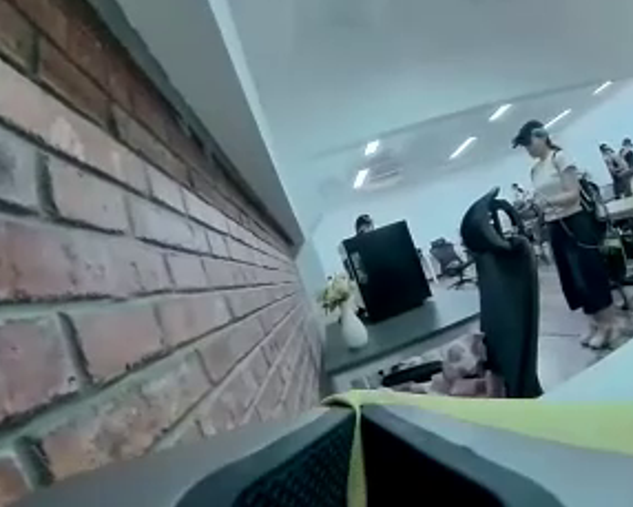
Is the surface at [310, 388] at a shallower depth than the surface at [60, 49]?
no
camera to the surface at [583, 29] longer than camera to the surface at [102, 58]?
yes
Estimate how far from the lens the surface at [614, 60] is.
~102.8 in
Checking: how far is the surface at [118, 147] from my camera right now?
~12.6 in
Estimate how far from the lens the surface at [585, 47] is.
~103.3 in
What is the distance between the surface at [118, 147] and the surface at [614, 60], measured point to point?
~186.2 in
